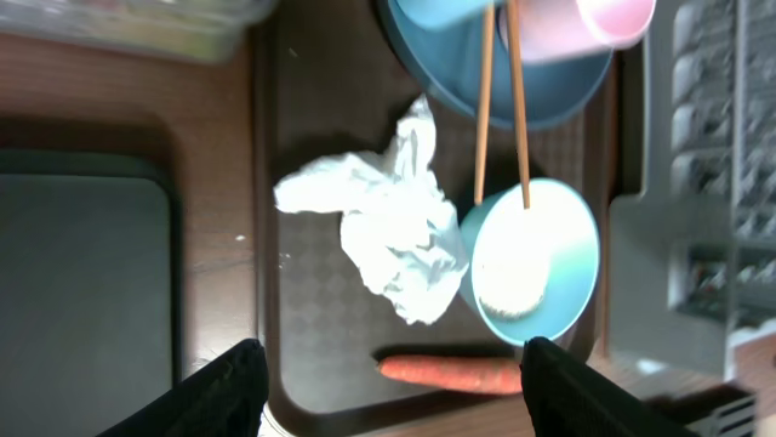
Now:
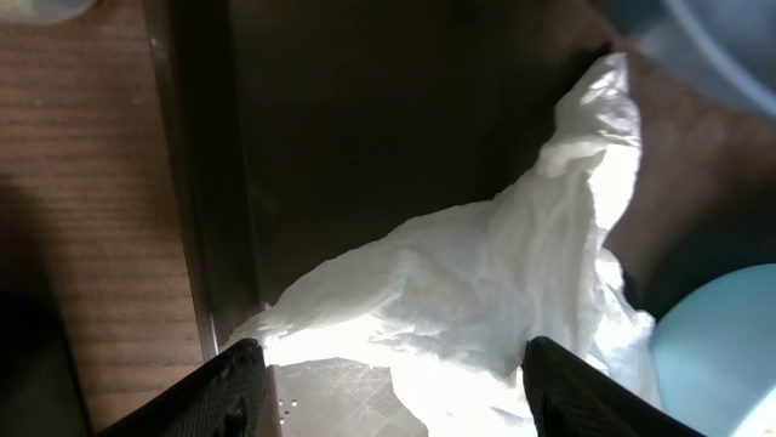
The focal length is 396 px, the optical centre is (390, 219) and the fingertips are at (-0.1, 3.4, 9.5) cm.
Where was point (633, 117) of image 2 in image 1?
[430, 114]
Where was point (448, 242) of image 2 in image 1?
[367, 163]
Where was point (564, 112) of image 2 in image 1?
[406, 113]
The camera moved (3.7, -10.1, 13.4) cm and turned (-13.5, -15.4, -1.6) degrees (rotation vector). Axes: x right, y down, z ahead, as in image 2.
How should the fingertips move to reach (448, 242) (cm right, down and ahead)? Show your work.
Match in image 1: (367, 163)
Lens distortion: small
Corrected for the turn = (367, 163) rotated by (13.5, 15.4, 1.6) degrees = (480, 60)
Disparity in y = 60 - 242 = -182 px
Pixels from centre = 60 - 219 = -159 px
Depth = (focal length × move down - pixels from centre × move ahead) / disparity = (396 × (-10.1) - (-159) × 13.4) / (-182) = (-3999.6 - (-2130.6)) / (-182) = -1869 / (-182) = 10.3 cm
Right of the camera = (x - centre x) × depth / focal length = (448 - 390) × 10.3 / 396 = 1.5 cm
Down from the camera = (y - centre y) × depth / focal length = (242 - 219) × 10.3 / 396 = 0.6 cm
From the fingertips = (right, down, depth) - fingertips = (1.5, 0.6, 10.3) - (-0.1, 3.4, 9.5) = (1.6, -2.8, 0.8) cm
Is that point where the fingertips would close? no
